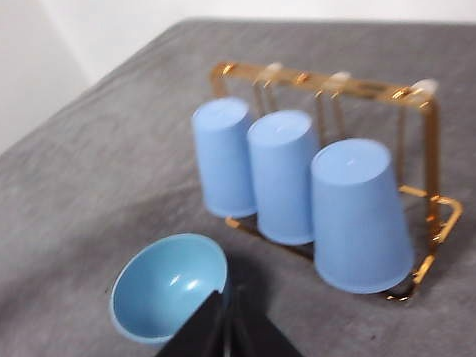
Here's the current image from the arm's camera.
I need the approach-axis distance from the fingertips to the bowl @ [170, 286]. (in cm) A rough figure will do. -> 31
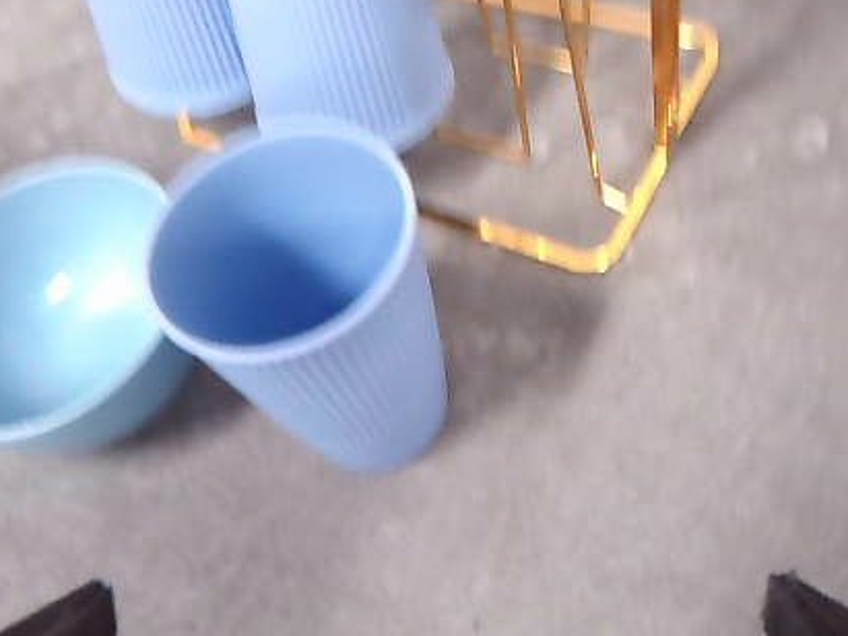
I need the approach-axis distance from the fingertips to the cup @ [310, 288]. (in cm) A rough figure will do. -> 22
